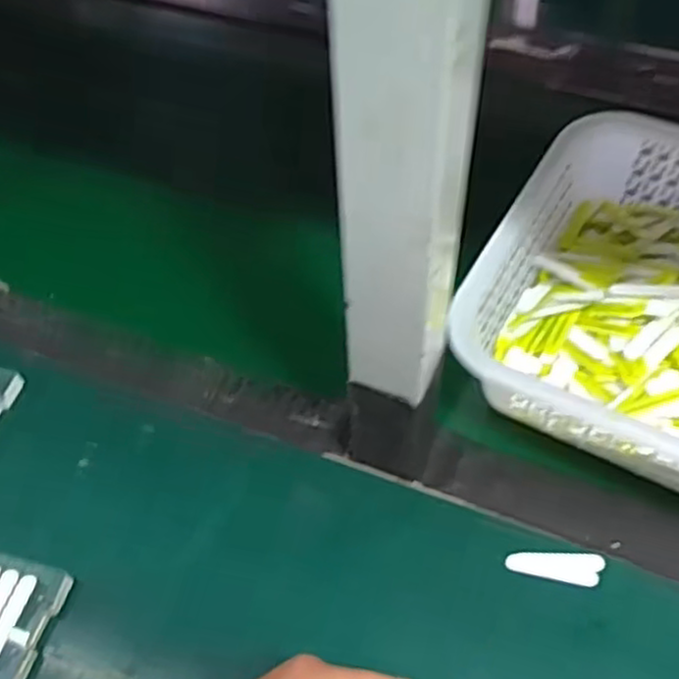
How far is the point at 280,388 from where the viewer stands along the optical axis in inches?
20.14

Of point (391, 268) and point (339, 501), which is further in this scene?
point (339, 501)

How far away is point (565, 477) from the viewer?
450mm

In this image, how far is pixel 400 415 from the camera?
1.310 ft

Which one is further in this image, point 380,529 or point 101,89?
point 101,89

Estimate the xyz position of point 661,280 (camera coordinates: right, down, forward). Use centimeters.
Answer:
(22.0, -3.7, 49.5)

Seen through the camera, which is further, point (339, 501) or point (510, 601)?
point (339, 501)

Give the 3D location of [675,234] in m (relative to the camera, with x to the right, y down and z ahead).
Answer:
(0.243, -0.073, 0.527)

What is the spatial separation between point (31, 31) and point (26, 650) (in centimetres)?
148.2

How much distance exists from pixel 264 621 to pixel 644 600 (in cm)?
21.7

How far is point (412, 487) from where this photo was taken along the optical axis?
454mm

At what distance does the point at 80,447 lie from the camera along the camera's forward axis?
19.53 inches

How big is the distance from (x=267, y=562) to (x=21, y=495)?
17.5 cm

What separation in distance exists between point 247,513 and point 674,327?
0.974 ft

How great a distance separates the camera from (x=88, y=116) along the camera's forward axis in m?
1.764

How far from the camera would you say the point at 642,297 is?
19.11 inches

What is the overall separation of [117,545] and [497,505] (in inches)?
9.27

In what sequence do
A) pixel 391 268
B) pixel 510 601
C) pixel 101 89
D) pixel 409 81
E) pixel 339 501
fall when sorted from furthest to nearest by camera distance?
pixel 101 89
pixel 339 501
pixel 510 601
pixel 391 268
pixel 409 81

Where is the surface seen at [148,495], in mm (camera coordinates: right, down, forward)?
(-122, 103, 469)

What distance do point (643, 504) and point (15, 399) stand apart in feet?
1.384

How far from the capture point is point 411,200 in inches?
11.18

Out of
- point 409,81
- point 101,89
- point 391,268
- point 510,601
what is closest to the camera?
point 409,81

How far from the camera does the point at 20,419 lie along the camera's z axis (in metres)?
0.510
